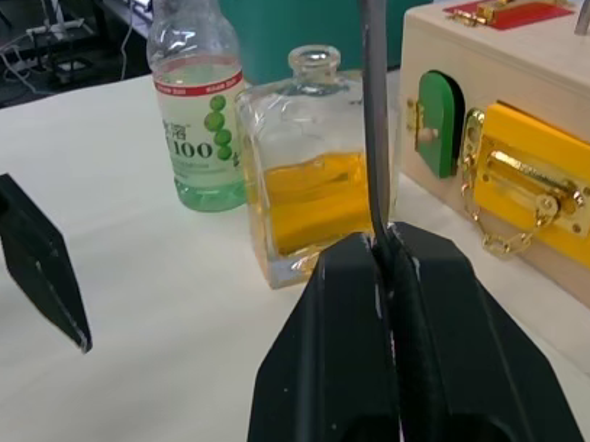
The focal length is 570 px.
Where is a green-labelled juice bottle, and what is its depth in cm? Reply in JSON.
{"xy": [194, 61], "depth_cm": 39.0}
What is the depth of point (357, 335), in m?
0.067
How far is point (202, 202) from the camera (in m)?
0.446
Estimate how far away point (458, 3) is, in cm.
44.0
